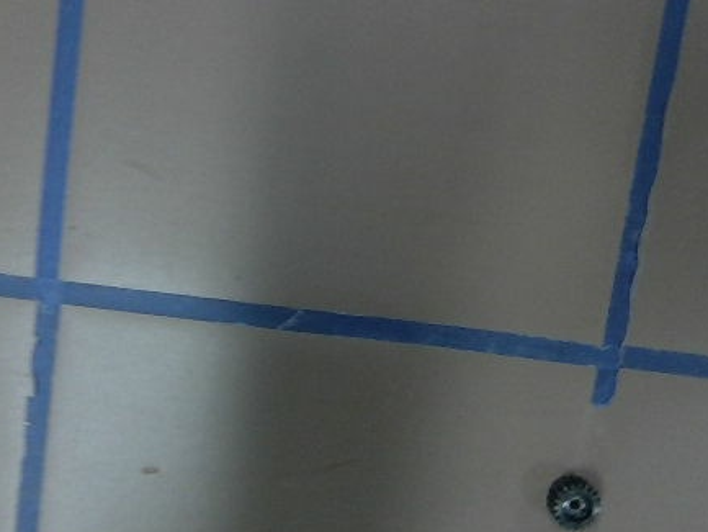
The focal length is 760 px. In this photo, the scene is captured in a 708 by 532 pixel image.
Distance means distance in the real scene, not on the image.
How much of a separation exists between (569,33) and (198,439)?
0.759 ft

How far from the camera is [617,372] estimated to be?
0.327m

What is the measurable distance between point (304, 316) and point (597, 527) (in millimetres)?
161

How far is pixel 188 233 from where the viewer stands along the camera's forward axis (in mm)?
321

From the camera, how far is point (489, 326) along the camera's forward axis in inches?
12.80

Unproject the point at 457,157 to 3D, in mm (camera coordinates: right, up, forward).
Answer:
(43, 45, 321)

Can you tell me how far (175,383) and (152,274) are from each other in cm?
4.8

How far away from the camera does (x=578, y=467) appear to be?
1.082 ft

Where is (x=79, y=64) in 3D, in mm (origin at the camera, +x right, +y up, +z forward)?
(-112, 82, 316)

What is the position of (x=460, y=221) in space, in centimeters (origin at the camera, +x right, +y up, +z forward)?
(4.5, 1.9, 32.2)

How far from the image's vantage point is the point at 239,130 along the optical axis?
1.045 ft

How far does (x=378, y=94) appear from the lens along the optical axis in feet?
1.045

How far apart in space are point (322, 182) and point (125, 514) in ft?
0.555

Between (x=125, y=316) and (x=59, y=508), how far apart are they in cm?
9.1

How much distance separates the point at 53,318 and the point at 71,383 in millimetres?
29

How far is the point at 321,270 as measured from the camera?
32.3cm

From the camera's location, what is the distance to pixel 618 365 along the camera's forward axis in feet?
1.072

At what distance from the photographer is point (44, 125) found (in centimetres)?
31.7
